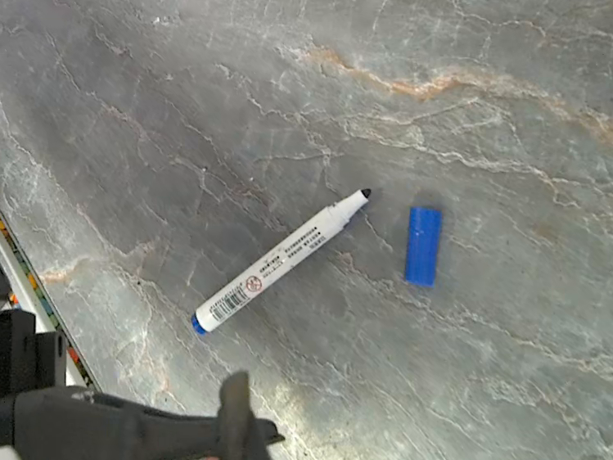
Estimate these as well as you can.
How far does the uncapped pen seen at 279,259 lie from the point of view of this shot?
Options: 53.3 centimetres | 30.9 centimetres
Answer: 30.9 centimetres
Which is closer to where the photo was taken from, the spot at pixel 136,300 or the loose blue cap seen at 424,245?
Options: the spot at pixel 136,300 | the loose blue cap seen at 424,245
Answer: the loose blue cap seen at 424,245
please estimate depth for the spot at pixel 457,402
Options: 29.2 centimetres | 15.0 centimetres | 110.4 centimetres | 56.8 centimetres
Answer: 29.2 centimetres
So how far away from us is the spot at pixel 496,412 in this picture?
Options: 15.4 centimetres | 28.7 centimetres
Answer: 28.7 centimetres
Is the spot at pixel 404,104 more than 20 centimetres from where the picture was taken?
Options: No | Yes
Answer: Yes
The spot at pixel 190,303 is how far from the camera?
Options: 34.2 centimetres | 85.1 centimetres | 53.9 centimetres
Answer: 34.2 centimetres
